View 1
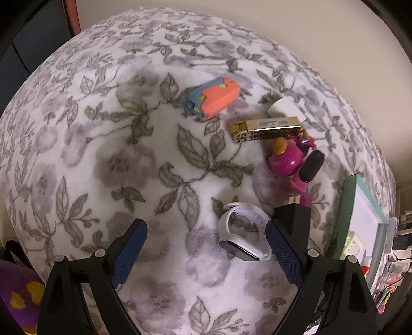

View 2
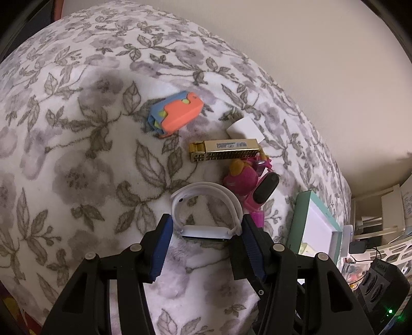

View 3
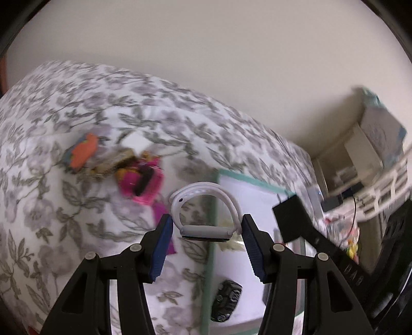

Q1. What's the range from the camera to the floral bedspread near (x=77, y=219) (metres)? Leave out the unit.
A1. 0.168

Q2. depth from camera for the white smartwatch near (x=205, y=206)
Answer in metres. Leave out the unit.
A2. 0.268

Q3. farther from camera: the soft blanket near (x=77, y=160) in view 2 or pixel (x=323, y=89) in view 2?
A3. pixel (x=323, y=89) in view 2

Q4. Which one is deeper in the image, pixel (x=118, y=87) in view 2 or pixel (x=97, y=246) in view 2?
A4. pixel (x=118, y=87) in view 2

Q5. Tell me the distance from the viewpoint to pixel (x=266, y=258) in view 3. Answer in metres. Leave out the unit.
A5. 0.070

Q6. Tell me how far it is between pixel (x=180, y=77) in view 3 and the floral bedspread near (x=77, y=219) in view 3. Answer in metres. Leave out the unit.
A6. 0.455

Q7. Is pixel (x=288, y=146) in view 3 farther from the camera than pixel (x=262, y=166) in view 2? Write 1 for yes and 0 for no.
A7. 1

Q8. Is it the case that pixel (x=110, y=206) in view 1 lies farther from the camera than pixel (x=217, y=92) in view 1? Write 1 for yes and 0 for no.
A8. 0

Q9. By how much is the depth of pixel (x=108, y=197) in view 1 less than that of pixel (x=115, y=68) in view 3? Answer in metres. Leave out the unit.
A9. 0.223

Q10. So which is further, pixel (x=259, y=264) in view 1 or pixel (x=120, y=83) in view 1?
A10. pixel (x=120, y=83) in view 1

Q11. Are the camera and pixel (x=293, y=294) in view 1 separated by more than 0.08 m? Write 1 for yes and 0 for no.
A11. 1

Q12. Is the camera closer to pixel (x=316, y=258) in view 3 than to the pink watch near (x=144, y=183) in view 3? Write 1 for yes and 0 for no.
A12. 1

